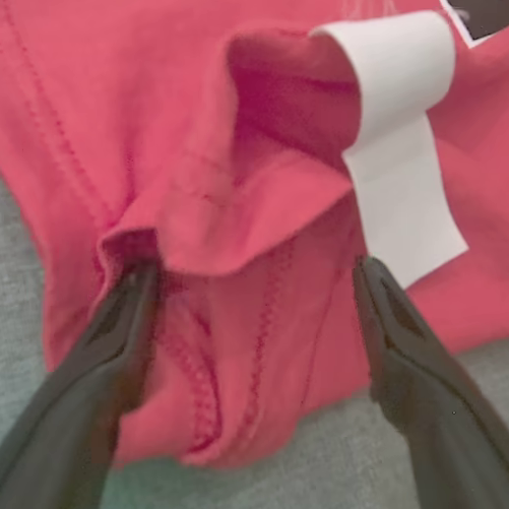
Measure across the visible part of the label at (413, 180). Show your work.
Actual size ~ 5.6 cm
Edges: (382, 18), (431, 271)
Size in the image = sqrt((431 - 382)**2 + (271 - 18)**2) = 258 px
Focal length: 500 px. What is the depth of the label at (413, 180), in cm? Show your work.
Depth = focal length * actual size / size in the image = 500 * 5.6 / 258 = 10.9 cm
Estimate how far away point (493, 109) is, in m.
0.139
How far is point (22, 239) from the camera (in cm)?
9.6
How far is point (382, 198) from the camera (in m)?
0.105
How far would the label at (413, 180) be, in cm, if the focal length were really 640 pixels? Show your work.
Depth = focal length * actual size / size in the image = 640 * 5.6 / 258 = 13.9 cm
